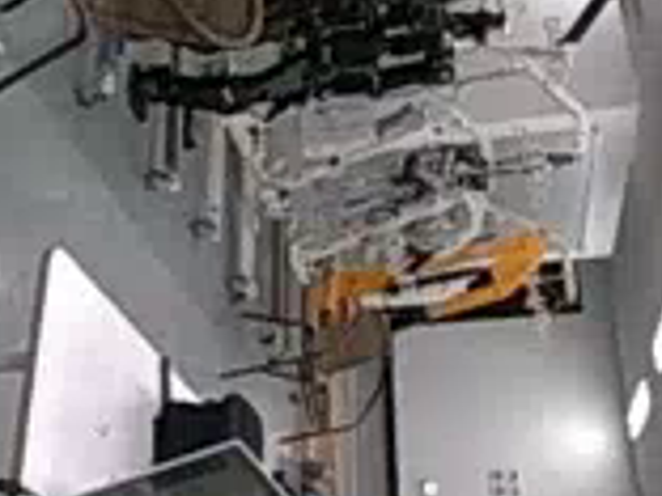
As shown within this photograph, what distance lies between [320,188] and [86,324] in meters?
4.225

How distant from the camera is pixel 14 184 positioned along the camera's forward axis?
2514 mm

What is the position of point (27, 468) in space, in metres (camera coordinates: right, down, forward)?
(-0.344, 0.250, 1.006)

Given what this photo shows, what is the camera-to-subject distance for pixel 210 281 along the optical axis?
427.3 cm

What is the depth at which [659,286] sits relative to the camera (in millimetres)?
7890

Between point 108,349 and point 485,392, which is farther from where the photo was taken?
point 485,392

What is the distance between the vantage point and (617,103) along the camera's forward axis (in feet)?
21.885

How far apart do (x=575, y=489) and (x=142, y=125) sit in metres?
7.850

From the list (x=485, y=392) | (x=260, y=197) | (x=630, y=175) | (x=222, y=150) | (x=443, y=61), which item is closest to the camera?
(x=443, y=61)

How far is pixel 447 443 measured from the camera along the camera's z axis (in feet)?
34.025

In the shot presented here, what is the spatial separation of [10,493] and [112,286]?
2.186 meters

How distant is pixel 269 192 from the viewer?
5079mm

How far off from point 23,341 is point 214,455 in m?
1.595

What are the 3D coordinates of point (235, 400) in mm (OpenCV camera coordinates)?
(-154, 241, 1445)

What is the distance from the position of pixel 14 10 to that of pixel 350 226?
3.370m

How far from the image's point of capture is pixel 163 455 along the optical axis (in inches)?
55.27

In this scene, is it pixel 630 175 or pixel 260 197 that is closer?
pixel 260 197

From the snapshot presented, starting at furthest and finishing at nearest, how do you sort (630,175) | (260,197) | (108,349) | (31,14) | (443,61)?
(630,175) → (260,197) → (443,61) → (31,14) → (108,349)

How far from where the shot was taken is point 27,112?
2.609 meters

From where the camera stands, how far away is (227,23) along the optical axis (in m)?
2.182

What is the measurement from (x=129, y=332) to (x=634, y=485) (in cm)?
949.6

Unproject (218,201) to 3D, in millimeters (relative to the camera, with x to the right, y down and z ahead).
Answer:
(-530, -215, 4230)

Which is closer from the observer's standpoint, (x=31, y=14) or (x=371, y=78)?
(x=31, y=14)
